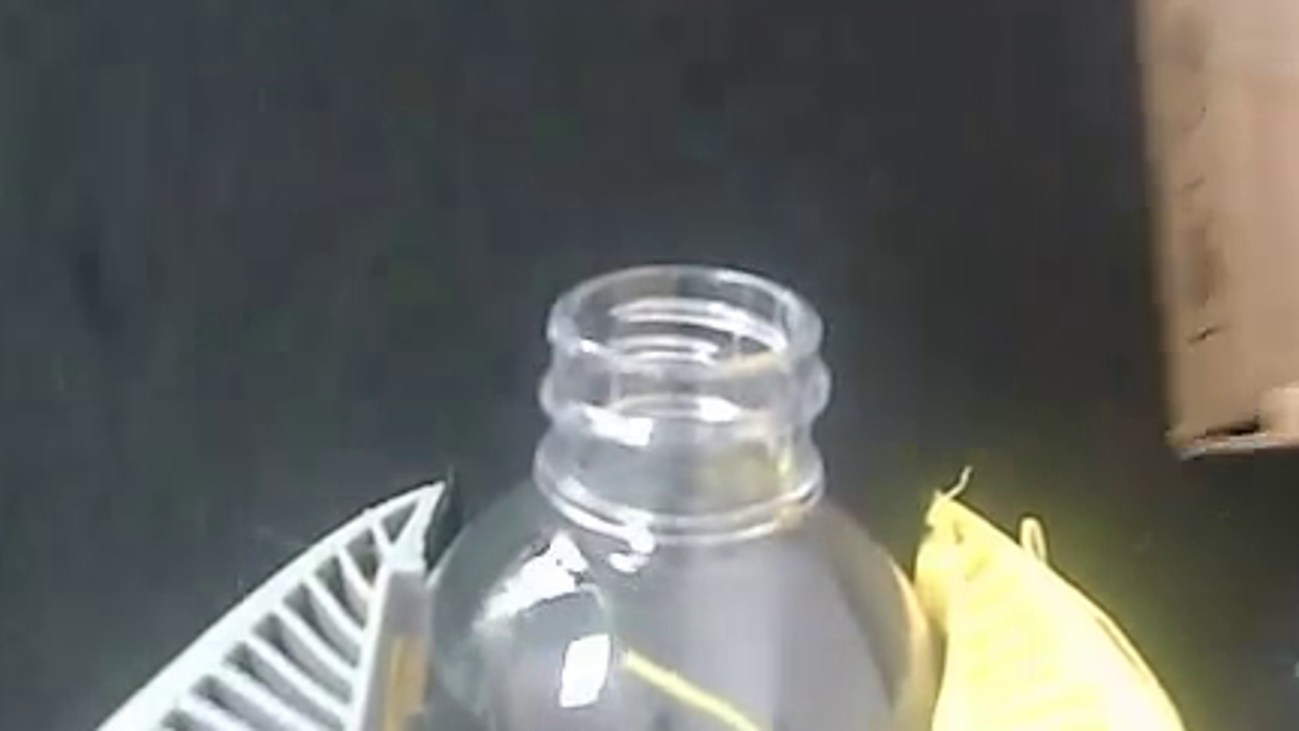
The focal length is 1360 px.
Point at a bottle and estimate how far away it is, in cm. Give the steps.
Position in the image: (660, 609)
Edge pixels: (425, 670), (936, 670)
Size in pixels = 936 - 425 = 511 px
Physical size ≈ 4.1 cm
Distance = focal length * physical size / size in pixels = 1360 * 4.1 / 511 = 10.9 cm
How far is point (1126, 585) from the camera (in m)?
0.227
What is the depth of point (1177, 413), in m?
0.230
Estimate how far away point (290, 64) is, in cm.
26.5
